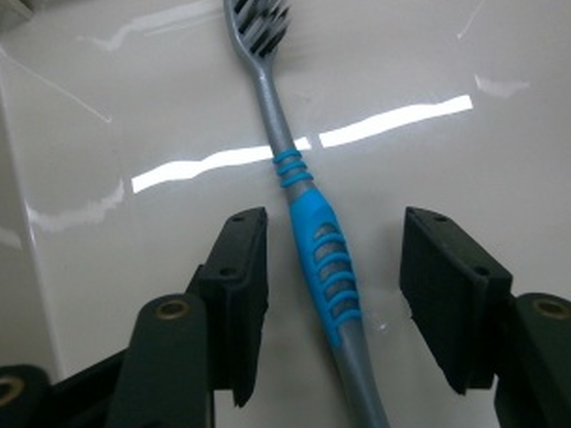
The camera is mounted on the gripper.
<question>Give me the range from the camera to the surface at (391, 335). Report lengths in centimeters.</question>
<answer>11.4 centimeters</answer>
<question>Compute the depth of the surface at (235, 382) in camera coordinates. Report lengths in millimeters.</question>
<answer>72 millimeters</answer>
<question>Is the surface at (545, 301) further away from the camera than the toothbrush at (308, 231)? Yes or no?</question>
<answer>no</answer>
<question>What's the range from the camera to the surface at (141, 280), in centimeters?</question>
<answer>11.8 centimeters</answer>
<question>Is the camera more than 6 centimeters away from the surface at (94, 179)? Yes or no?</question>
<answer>yes</answer>
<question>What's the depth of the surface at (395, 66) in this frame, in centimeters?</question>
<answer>12.0 centimeters</answer>
